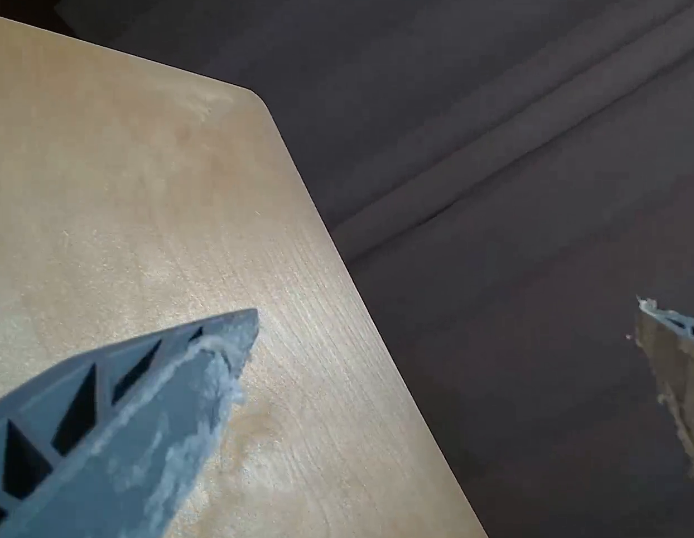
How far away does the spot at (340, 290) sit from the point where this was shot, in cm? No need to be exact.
Roughly 46 centimetres.

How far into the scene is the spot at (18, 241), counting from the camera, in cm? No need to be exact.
About 25 centimetres from the camera.

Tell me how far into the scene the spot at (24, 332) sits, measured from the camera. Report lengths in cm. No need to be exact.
About 24 centimetres.

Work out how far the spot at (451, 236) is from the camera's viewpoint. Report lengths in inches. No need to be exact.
It's about 38 inches away.

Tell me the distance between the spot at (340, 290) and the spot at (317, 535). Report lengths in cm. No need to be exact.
Around 19 centimetres, point to point.

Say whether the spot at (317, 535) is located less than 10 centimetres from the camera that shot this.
No.

